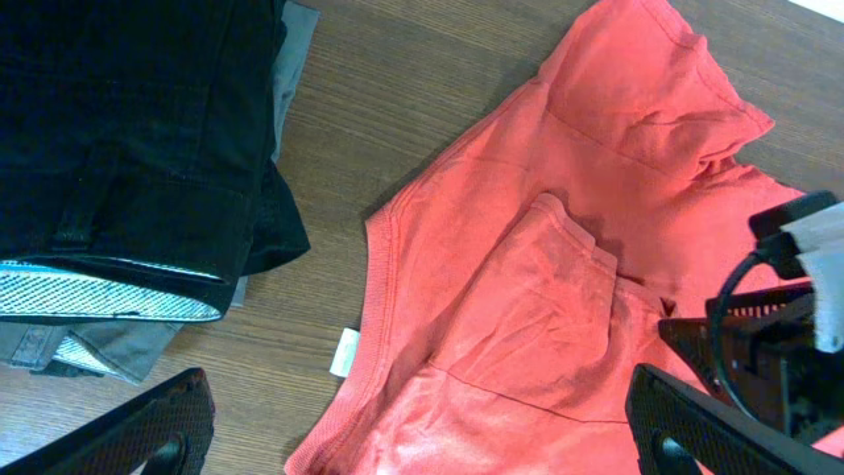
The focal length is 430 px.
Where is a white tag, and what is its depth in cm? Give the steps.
Pixel: (344, 352)
Edges: (337, 377), (353, 329)
Apparent span = √((353 − 337)² + (377 − 329)²) = 51 px
True span ≈ 3.6 cm
Distance from the camera = focal length × true span / apparent span = 430 × 3.6 / 51 = 30.4 cm
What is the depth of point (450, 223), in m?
0.328
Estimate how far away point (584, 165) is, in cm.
35.2
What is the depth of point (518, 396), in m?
0.328
